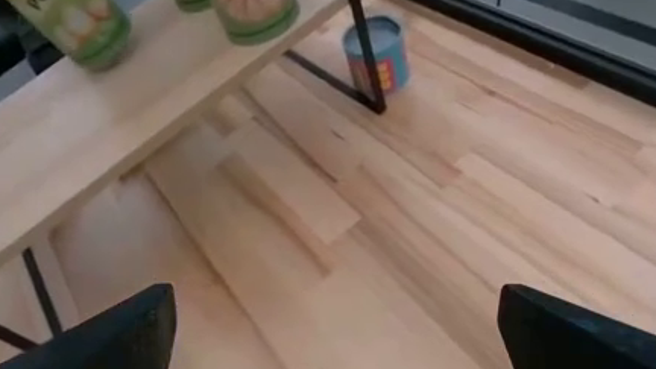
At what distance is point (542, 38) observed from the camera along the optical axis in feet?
1.703

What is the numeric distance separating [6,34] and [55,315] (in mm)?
517

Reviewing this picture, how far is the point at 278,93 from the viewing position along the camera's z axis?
601 mm

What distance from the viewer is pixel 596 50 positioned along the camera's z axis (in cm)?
49.2

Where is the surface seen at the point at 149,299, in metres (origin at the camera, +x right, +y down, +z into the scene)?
(-0.034, 0.022, 0.092)

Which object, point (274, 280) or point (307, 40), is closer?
point (274, 280)

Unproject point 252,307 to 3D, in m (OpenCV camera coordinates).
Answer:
(-0.067, 0.109, 0.428)

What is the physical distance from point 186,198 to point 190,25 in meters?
0.180

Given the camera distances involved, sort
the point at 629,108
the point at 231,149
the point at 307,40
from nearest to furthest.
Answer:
the point at 629,108 < the point at 231,149 < the point at 307,40

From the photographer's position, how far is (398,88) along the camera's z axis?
0.549m

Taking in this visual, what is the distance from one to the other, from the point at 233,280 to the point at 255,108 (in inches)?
8.97

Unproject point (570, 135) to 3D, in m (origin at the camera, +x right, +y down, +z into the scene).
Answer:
(0.215, -0.042, 0.457)

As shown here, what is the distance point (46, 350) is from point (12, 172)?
1.297 ft

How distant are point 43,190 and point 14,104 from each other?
14.7 centimetres

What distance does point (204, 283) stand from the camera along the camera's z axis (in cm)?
45.8

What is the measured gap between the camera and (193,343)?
0.420 metres

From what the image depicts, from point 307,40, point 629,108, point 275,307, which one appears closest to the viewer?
point 275,307

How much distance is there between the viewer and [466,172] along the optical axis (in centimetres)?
46.0

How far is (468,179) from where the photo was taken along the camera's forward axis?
17.89 inches

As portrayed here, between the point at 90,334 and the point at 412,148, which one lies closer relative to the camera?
the point at 90,334

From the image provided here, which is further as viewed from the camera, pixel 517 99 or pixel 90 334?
pixel 517 99

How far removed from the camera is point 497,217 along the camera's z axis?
42.4 cm

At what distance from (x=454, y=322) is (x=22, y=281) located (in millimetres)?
458
